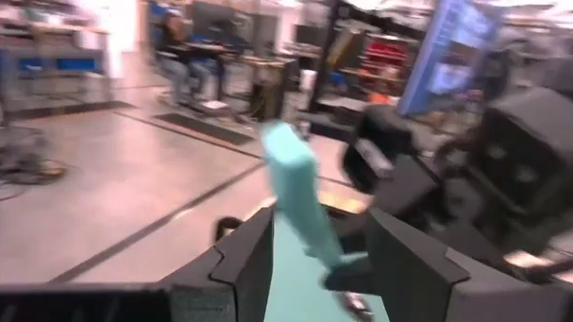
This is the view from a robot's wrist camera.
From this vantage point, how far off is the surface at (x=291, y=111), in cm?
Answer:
About 421.4 cm
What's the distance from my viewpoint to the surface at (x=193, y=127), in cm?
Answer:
About 381.7 cm
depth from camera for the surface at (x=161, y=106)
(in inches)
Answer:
About 174.6 in
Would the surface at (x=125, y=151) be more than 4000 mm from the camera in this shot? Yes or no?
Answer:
No
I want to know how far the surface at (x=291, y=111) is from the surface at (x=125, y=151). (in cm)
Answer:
About 212.9 cm
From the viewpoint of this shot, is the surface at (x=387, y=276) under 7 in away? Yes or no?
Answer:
Yes
